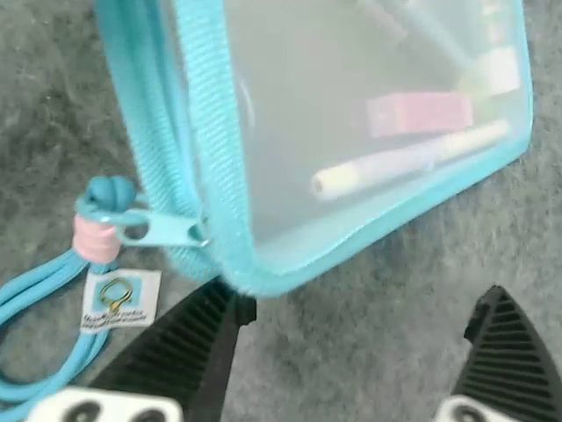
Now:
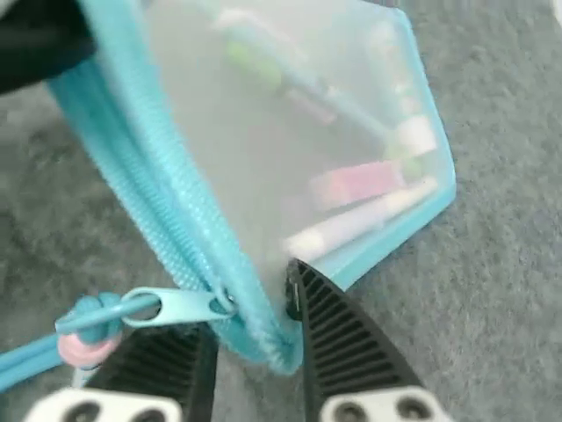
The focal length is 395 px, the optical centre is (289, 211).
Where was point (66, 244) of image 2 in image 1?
[119, 134]
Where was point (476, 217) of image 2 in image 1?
[550, 160]
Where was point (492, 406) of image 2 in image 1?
hidden
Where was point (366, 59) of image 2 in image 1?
out of view
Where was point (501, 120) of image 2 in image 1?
out of view
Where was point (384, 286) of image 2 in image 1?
[439, 221]
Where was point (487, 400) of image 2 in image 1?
hidden
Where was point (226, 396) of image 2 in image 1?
[267, 306]
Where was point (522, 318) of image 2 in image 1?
out of view
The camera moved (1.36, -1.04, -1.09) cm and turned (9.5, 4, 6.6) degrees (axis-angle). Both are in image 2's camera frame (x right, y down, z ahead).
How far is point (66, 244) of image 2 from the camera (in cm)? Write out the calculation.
Match in image 1: (119, 134)
Lens distortion: small
With the camera's turn undone = (119, 134) rotated by (-9.5, -4, -6.6) degrees = (84, 221)
Disparity in y = 221 - 244 = -23 px
Pixels from centre = 221 - 211 = 10 px
Depth = (focal length * move down - pixels from centre * move ahead) / disparity = (395 * (-1.04) - 10 * (-1.09)) / (-23) = (-410.8 - (-10.9)) / (-23) = -399.9 / (-23) = 17.4 cm
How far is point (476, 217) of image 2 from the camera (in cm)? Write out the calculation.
Match in image 1: (550, 160)
Lens distortion: small
With the camera's turn undone = (550, 160) rotated by (-9.5, -4, -6.6) degrees = (506, 200)
Disparity in x = 506 - 476 = 30 px
Pixels from centre = 506 - 289 = 217 px
Depth = (focal length * move right - pixels from centre * move ahead) / disparity = (395 * 1.36 - 217 * (-1.09)) / 30 = (537.2 - (-236.53)) / 30 = 773.73 / 30 = 25.8 cm
